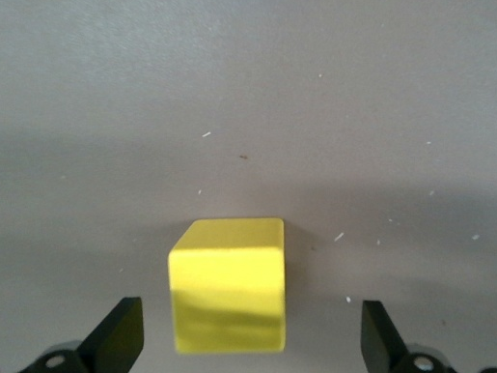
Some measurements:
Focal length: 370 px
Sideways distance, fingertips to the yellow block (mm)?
11 mm left.
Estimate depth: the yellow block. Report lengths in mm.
158 mm.
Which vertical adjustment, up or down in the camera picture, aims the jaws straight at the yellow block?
Up.
